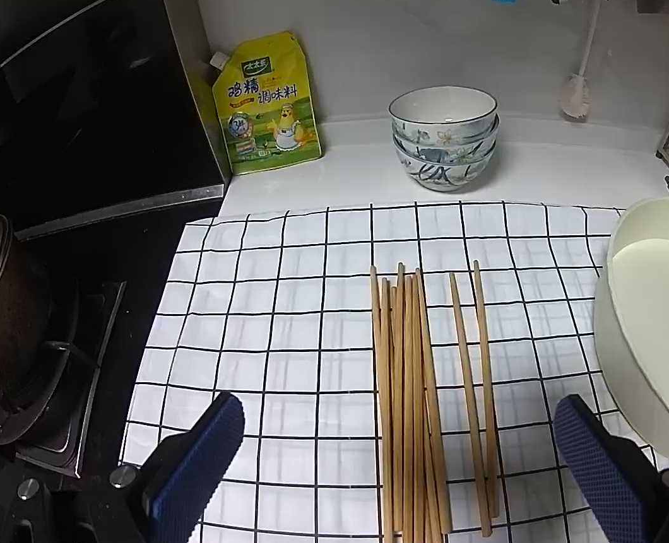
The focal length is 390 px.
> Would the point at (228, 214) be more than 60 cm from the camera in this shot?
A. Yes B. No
B
